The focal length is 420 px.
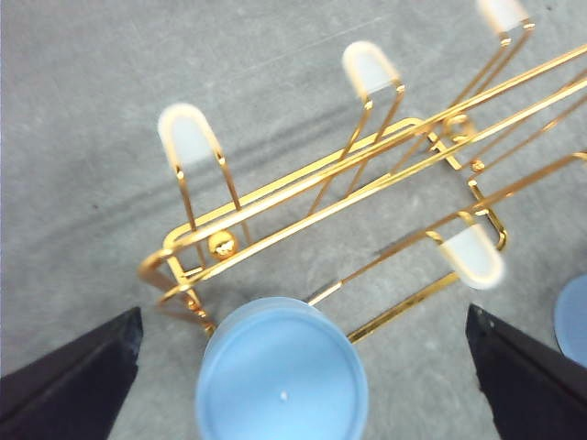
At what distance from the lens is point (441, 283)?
314 mm

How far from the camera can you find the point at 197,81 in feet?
1.123

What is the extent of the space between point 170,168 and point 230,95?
7.9cm

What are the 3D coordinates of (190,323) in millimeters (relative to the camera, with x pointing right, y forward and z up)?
(-78, 283, -70)

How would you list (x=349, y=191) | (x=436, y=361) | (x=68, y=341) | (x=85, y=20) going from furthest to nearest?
(x=85, y=20) → (x=349, y=191) → (x=436, y=361) → (x=68, y=341)

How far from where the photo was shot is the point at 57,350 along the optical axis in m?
0.096

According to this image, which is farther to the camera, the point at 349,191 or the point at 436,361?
the point at 349,191

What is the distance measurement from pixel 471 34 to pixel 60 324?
41.3 cm

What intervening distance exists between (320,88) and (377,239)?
0.452 feet

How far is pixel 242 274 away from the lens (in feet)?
0.977

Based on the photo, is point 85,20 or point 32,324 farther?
point 85,20

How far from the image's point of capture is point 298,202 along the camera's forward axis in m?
0.320

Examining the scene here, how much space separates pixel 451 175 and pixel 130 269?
0.257 meters

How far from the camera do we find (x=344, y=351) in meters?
0.141

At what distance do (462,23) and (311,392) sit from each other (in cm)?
38.0

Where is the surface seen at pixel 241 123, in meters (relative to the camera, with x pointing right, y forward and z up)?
(-0.051, 0.335, 0.077)

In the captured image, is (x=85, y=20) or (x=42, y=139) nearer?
(x=42, y=139)

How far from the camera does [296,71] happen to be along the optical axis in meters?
0.355

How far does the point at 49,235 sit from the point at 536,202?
37.1 centimetres

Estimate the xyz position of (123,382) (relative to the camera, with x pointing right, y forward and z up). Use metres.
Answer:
(-0.044, 0.102, -0.040)

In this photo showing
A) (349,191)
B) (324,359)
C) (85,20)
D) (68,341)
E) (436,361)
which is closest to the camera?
(324,359)

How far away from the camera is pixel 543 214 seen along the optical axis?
34.1 cm

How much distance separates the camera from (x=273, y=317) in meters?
0.142
